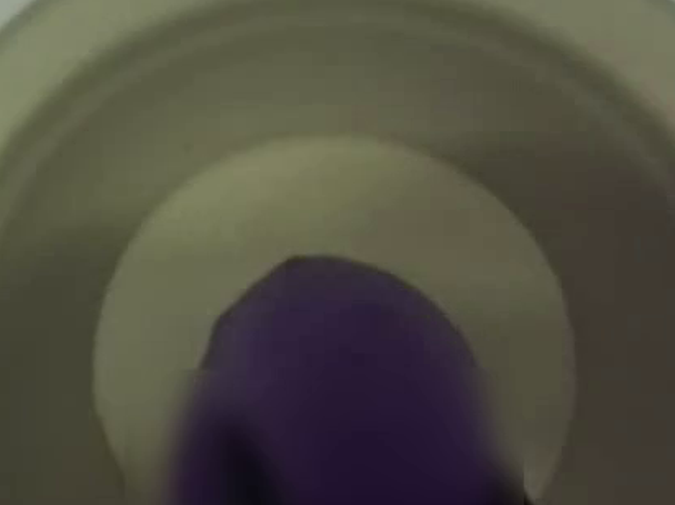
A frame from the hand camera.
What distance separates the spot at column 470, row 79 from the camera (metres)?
0.207 metres

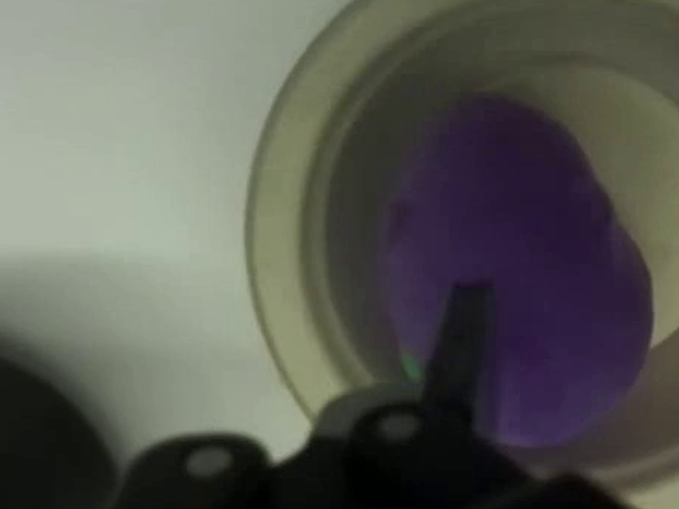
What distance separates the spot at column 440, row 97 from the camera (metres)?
0.294 metres

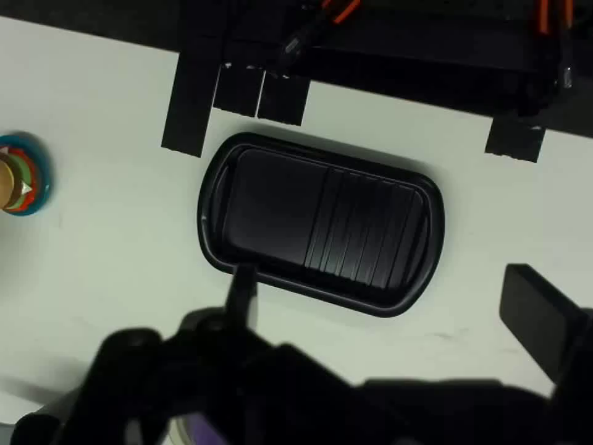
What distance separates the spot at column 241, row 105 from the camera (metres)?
0.502 metres

